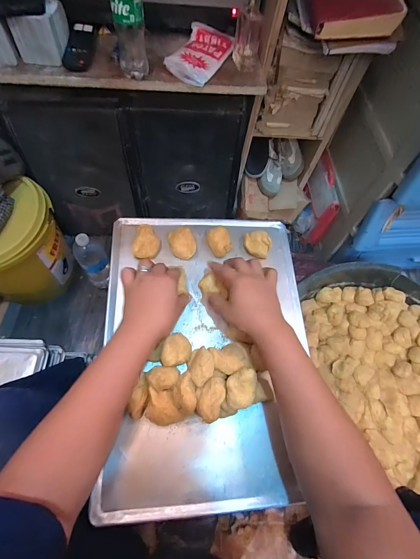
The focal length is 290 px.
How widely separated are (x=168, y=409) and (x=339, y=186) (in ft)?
2.63

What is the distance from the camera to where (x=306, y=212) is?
1004mm

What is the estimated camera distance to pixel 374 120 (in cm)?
71.6

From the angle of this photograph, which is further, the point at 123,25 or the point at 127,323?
the point at 123,25

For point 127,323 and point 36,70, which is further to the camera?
point 36,70

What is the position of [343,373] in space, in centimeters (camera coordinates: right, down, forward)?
(35.0, 24.7, 76.5)

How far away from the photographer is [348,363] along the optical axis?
80.2 centimetres

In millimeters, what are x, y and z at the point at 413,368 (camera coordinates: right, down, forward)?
(537, 236, 773)

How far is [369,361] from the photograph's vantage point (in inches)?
31.68

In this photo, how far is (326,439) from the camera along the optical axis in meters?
0.34

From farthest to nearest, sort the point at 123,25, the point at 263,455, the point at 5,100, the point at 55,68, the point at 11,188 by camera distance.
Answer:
the point at 11,188
the point at 5,100
the point at 55,68
the point at 123,25
the point at 263,455

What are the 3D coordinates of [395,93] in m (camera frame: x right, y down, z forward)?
(0.414, -0.415, 0.642)

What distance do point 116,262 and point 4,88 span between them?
467 mm

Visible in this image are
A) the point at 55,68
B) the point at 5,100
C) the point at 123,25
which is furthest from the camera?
the point at 5,100

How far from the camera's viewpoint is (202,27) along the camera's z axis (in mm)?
637

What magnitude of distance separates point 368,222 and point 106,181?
72.1cm

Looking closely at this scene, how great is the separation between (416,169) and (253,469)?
2.105 ft

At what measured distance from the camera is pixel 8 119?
0.64 metres

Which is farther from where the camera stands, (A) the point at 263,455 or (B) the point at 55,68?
(B) the point at 55,68

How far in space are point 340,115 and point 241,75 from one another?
296 mm

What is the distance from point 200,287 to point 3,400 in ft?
1.05

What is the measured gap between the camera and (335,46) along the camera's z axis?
52.2 centimetres

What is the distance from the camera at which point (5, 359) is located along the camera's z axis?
1.907 feet
